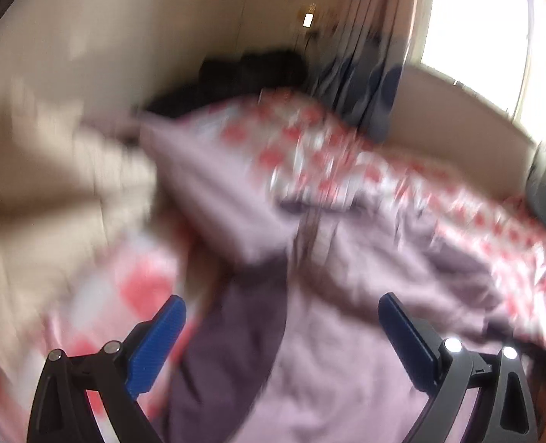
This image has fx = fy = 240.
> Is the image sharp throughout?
No, much of it is blurry
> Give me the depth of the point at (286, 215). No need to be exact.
435 millimeters
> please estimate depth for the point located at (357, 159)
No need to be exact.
656 millimeters
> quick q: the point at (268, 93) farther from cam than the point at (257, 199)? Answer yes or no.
Yes
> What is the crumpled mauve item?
A long-sleeved garment
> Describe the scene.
A crumpled mauve garment with a long sleeve lies spread over a surface covered in red and white patterned fabric. Two blue-padded gripper fingers reach in from the bottom corners. Behind are pale walls, a dark bundle, a hanging curtain and a bright window.
